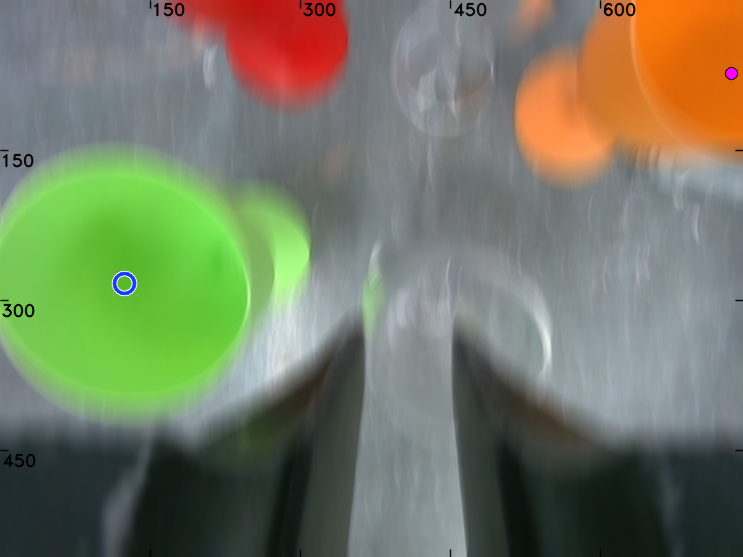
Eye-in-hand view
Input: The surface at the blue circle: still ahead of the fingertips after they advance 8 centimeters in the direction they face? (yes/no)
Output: No.
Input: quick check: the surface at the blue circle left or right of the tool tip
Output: left
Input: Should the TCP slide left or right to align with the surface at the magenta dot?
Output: right
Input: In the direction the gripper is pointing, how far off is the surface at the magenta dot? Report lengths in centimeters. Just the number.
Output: 12.2
